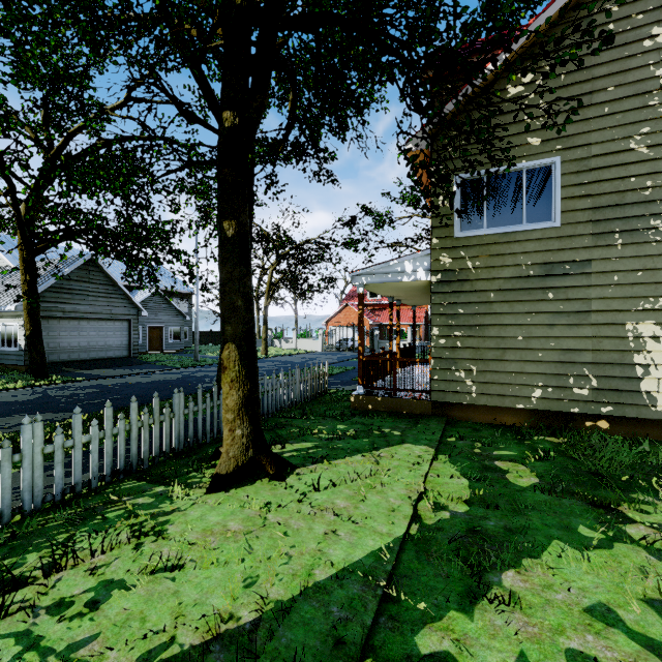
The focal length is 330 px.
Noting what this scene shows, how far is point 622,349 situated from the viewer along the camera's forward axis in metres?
6.23

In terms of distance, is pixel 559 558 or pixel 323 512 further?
pixel 323 512

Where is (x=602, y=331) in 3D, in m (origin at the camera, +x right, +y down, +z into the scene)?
(5.22, 0.01, 6.36)

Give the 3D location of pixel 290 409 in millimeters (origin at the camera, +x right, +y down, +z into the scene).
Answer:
(-1085, 2074, 8789)

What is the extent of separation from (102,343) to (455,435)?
21.2 metres

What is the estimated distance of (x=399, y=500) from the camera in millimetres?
3832

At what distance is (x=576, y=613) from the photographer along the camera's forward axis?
2.33 metres

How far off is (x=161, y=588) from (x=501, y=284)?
732cm

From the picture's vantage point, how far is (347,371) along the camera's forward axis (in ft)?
55.5

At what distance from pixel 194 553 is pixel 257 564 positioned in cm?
60

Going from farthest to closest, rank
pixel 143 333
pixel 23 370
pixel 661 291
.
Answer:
1. pixel 143 333
2. pixel 23 370
3. pixel 661 291

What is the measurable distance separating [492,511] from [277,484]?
2554mm

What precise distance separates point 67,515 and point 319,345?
32489 mm

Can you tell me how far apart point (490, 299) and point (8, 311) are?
73.4 ft

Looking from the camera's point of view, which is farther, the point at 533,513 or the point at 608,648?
the point at 533,513

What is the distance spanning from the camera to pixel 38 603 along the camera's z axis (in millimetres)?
2422

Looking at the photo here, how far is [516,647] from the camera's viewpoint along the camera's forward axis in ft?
6.86

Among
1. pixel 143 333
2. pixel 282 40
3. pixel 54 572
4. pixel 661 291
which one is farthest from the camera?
pixel 143 333

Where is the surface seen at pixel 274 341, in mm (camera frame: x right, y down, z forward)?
(-6578, 1267, 38625)

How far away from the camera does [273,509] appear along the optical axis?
3607mm

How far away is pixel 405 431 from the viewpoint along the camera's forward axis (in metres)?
6.45

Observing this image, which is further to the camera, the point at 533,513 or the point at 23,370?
the point at 23,370

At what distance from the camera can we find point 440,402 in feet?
24.9
